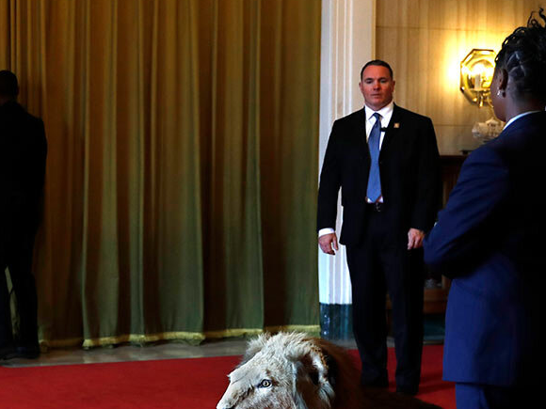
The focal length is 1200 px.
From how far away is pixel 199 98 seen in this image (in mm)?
8418

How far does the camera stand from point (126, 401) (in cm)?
636

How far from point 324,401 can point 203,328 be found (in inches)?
180

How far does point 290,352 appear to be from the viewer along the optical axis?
4.01 metres

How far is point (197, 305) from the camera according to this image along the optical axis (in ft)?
27.6

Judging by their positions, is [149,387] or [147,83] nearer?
[149,387]

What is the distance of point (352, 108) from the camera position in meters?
8.53

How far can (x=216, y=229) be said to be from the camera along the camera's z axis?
8.61 m

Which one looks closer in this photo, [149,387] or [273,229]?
[149,387]

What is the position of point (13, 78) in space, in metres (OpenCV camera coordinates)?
(-1.64, -0.80, 7.48)

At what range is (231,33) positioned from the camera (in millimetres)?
8511

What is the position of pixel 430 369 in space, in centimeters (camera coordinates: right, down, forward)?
(97, 103, 748)

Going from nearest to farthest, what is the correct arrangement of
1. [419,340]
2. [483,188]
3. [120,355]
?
[483,188], [419,340], [120,355]

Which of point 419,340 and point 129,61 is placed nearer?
point 419,340

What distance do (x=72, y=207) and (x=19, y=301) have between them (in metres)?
0.81

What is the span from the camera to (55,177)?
317 inches

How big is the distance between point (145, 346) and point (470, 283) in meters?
5.53

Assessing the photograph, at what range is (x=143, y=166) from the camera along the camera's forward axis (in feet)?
27.0

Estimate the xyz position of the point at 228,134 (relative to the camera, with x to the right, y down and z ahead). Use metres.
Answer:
(-0.32, -0.50, 8.55)

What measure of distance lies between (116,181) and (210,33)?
1.26 metres

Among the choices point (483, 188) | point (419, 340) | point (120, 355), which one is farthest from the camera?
point (120, 355)

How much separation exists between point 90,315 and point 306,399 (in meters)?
4.43

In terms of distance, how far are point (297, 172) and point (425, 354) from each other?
1644 mm
